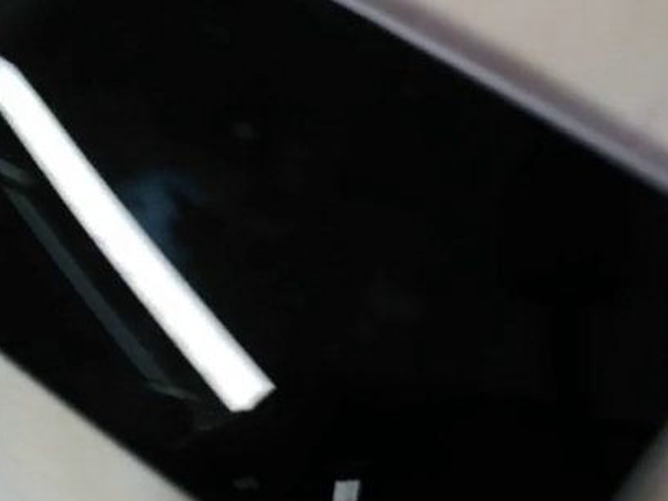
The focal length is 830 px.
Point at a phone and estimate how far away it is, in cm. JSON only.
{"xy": [357, 277], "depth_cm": 11.1}
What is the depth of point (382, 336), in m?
0.11
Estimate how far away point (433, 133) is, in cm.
10.8
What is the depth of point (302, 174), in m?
0.11
